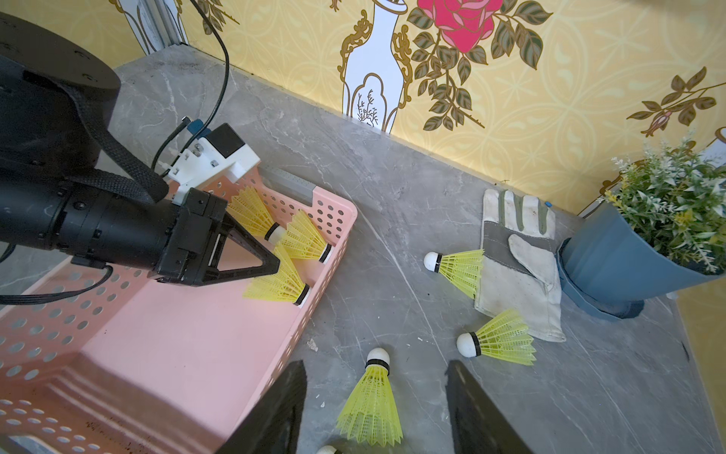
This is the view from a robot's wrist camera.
> What's the planar correction from the current tool axis to the loose shuttlecock at (370,397)? I need it in centimeters.
left 0.2, down 16.6
> How far must the arm move sideways so the gripper is aligned with the plant pot at (613,267)? I need it in centimeters.
right 32.3
> Does the pink box at (177,346) appear on the left or right relative to the tool tip?
left
> Looking at this frame, how far are the fingertips from the glove at (514,271)? I need it in centimeters. Leave out the unit.
38.9
> Given the gripper's current pointing direction, how far ahead of the fingertips is the loose shuttlecock at (370,397)? I need it in centimeters. Leave out the unit.
9.5
> Tell me whether the jaws would still fall short of the plant pot at (613,267) once pushed 30 centimetres along their axis. Answer yes or no.
no
